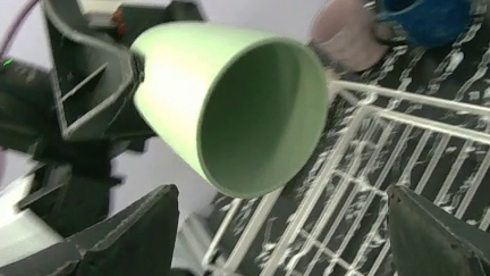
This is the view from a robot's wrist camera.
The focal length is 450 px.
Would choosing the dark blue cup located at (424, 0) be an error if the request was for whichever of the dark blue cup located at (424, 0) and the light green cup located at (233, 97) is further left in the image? yes
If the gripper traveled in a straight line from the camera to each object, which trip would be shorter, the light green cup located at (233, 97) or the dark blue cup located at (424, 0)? the light green cup
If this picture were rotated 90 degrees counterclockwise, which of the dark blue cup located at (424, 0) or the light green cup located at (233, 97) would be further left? the dark blue cup
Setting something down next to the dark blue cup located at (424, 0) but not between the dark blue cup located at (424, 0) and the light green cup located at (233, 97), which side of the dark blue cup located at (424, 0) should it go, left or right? right
